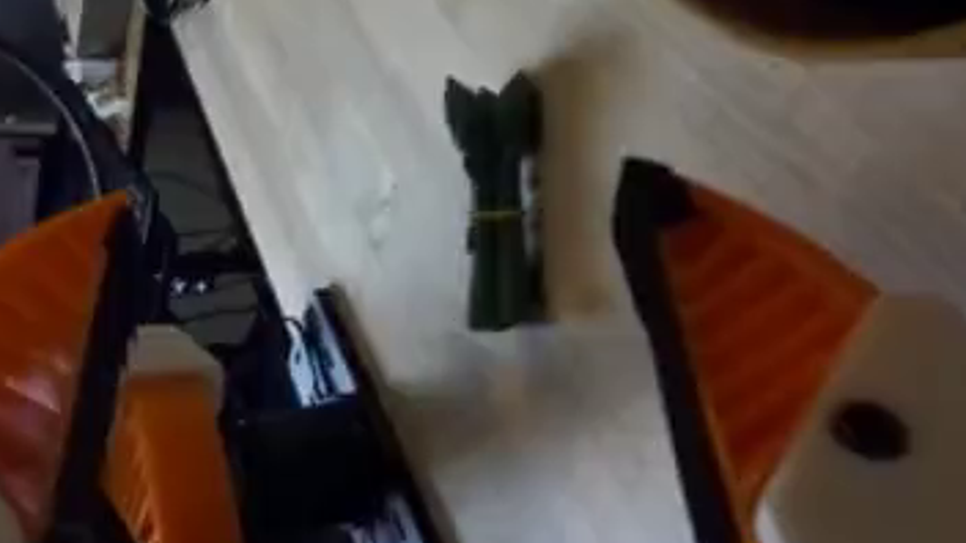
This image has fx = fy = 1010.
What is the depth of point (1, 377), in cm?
15.5
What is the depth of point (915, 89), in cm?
25.5
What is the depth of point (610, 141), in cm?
36.4
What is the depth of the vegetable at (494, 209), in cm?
41.2
